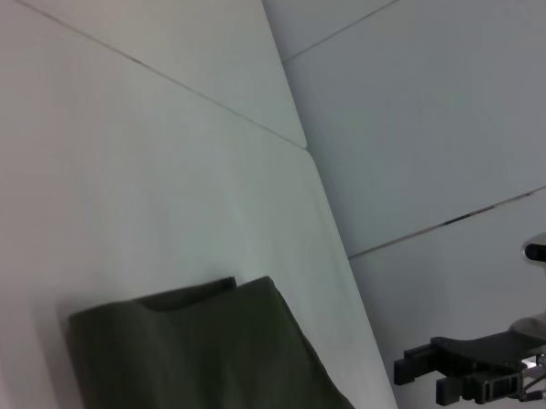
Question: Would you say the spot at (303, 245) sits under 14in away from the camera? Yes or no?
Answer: no

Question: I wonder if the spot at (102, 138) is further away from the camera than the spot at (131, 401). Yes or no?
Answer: yes

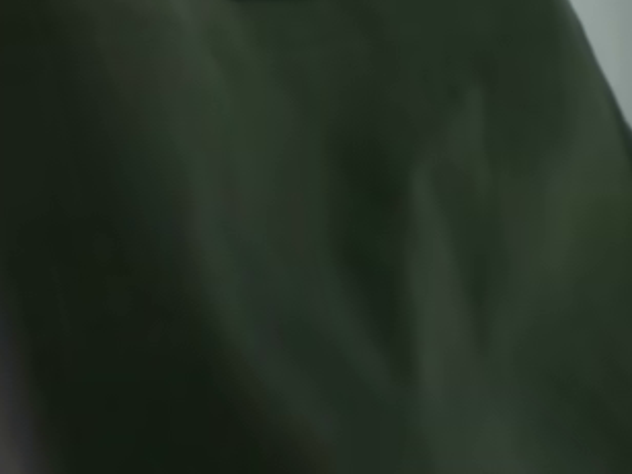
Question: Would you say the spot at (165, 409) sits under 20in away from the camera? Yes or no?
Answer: yes

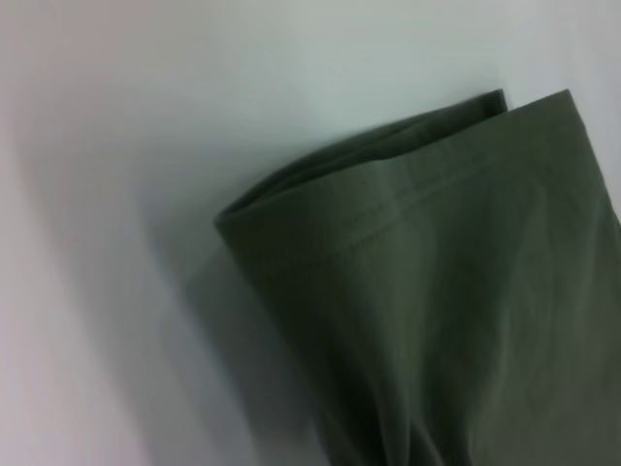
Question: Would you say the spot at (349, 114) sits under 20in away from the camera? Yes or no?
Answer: yes

